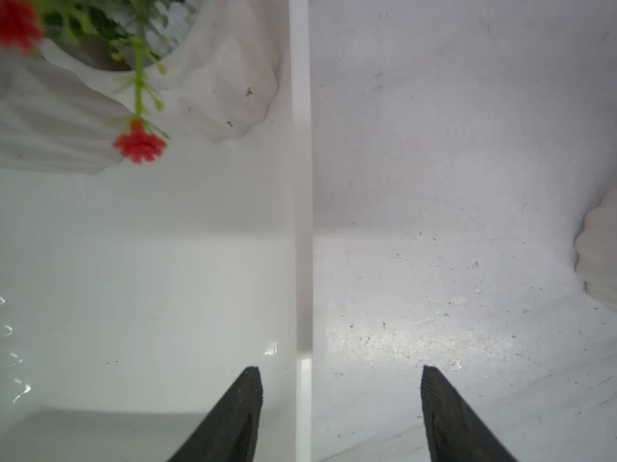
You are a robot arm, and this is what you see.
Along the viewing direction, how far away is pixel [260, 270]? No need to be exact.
19 centimeters
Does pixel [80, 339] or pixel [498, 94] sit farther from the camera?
pixel [80, 339]
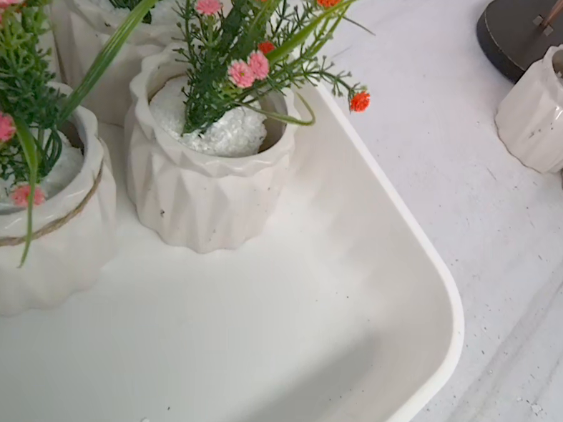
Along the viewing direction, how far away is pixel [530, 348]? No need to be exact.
34 centimeters
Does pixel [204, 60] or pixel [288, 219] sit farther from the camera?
pixel [288, 219]
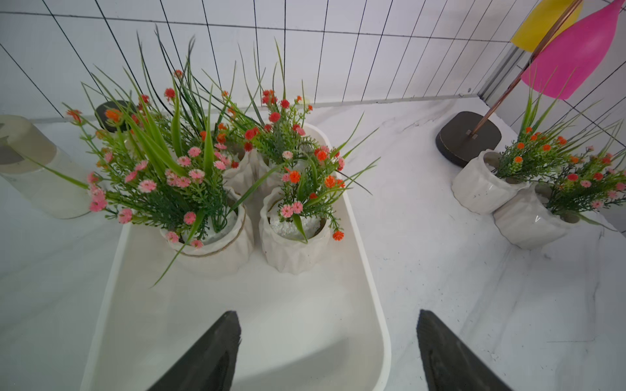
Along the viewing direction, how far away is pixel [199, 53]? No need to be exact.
39 centimeters
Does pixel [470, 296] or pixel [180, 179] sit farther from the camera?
pixel [470, 296]
